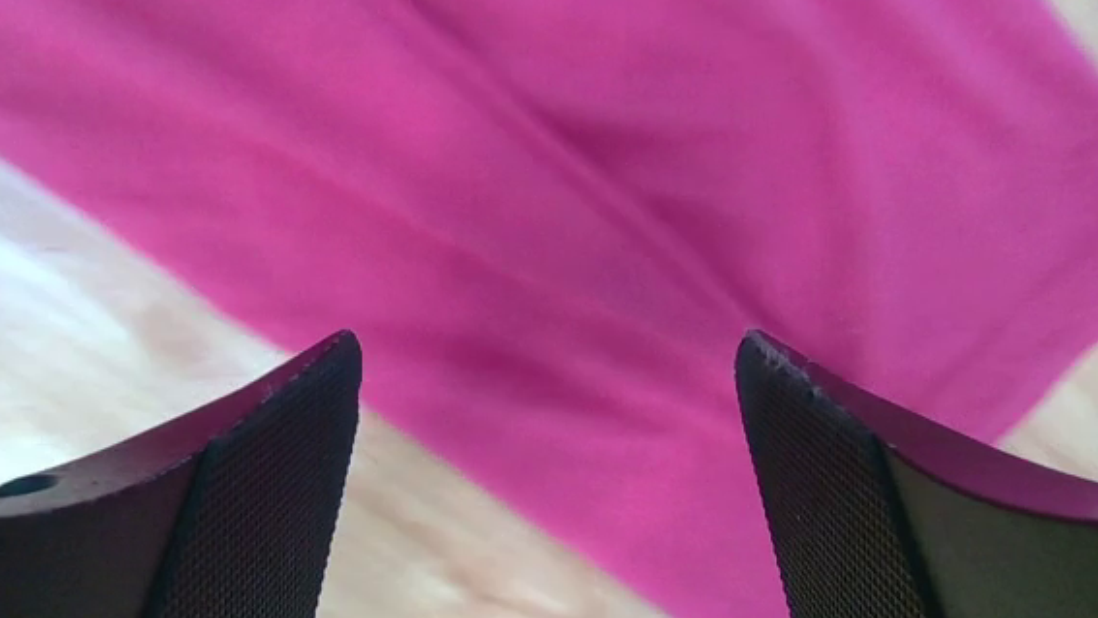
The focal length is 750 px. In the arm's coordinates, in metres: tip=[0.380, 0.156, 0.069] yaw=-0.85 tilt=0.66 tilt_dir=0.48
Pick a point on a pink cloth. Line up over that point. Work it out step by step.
Pink cloth: pixel (549, 92)
Going straight down, the gripper lands at: (516, 291)
Error right in the image ≈ 0.008 m
Error up in the image ≈ 0.052 m
Image right, in the arm's axes = (cos(yaw), sin(yaw)) = (cos(-0.85), sin(-0.85)) = (0.660, -0.751)
Image up, in the arm's axes = (-sin(yaw), cos(yaw)) = (0.751, 0.660)
Move = error right · image right + error up · image up = 0.008 · (0.660, -0.751) + 0.052 · (0.751, 0.660) = (0.044, 0.028) m
New position = tip + move = (0.380, 0.156) + (0.044, 0.028) = (0.424, 0.184) m
Distance to move = √(0.044² + 0.028²) = 0.052 m
Lined up before moving (within 0.02 m)? 0.052 ≥ 0.02, so no
